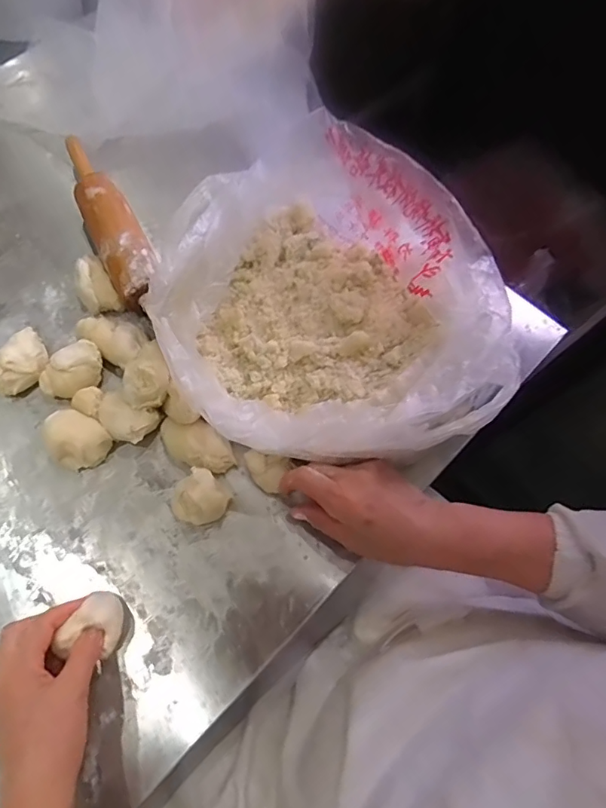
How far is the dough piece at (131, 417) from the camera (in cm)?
48.7
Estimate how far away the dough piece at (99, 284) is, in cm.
54.5
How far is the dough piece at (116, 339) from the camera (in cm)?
52.4
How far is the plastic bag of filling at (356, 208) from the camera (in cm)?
46.7
